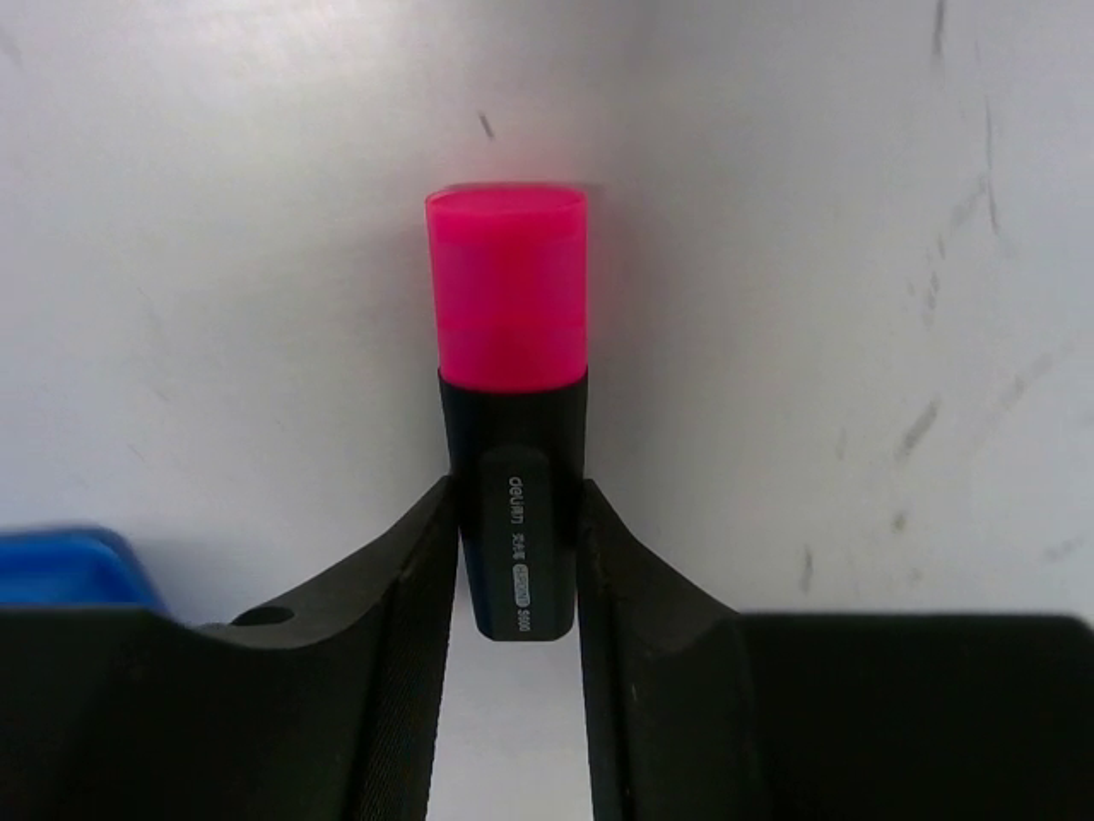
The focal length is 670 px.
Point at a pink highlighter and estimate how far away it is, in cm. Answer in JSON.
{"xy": [506, 243], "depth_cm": 10.4}
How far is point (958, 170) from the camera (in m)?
0.117
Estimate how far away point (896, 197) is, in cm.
11.9
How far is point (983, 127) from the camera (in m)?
0.113
